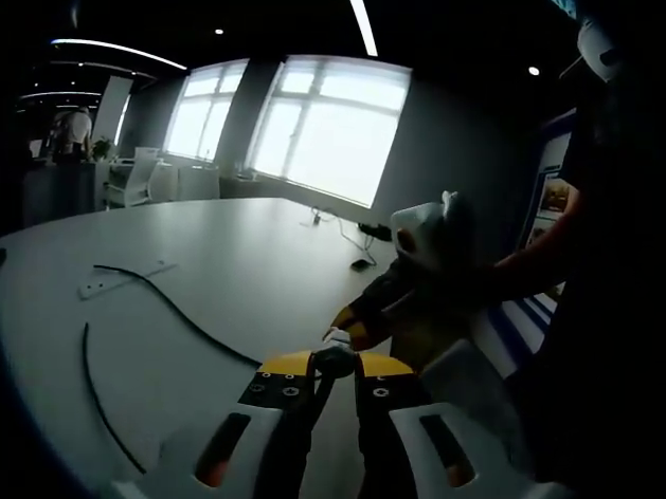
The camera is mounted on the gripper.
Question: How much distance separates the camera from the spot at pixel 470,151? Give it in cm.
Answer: Approx. 181 centimetres.

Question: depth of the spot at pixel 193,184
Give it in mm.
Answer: Approx. 1506 millimetres.

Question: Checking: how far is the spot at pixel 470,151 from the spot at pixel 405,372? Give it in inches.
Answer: Approx. 97 inches.

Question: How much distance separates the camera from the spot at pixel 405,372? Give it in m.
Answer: Approx. 0.08 metres.

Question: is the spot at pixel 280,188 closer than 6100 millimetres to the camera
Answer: Yes.

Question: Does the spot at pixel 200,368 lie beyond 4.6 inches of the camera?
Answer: Yes.

